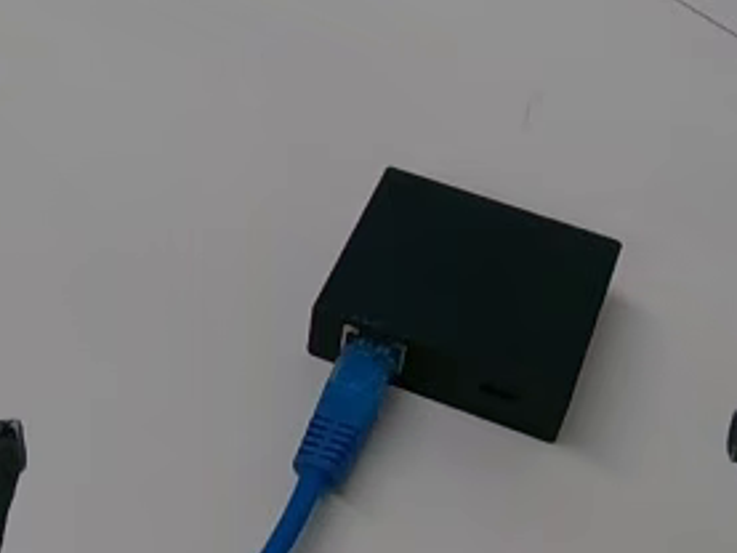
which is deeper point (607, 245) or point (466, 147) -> point (466, 147)
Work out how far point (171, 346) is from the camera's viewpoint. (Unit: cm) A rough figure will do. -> 22 centimeters
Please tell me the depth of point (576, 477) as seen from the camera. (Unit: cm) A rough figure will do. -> 20 centimeters
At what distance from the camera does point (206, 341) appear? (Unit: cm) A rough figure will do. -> 22 centimeters
